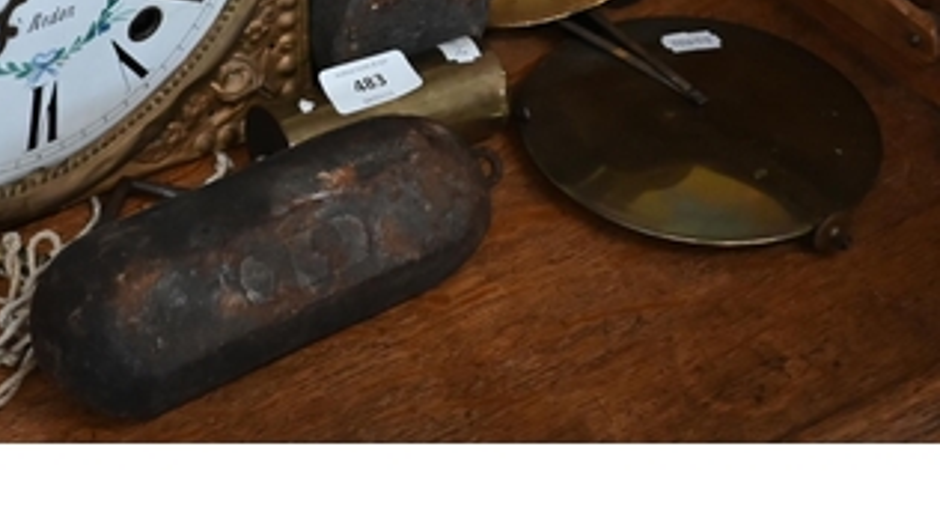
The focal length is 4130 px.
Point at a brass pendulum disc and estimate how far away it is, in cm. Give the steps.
Location: (712, 147)
Edge pixels: (516, 108), (879, 162)
Size in the image = sqrt((879 - 516)^2 + (162 - 108)^2) = 367 px
True size: about 13.0 cm
Distance from the camera = focal length * true size / size in the image = 4130 * 13.0 / 367 = 146.3 cm
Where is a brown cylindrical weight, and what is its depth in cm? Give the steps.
Location: (257, 266)
Edge pixels: (37, 361), (483, 171)
Size in the image = sqrt((483 - 37)^2 + (361 - 171)^2) = 485 px
True size: about 16.1 cm
Distance from the camera = focal length * true size / size in the image = 4130 * 16.1 / 485 = 137.1 cm
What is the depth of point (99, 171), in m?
1.459
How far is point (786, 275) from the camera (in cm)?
141.9
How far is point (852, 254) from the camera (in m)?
1.427
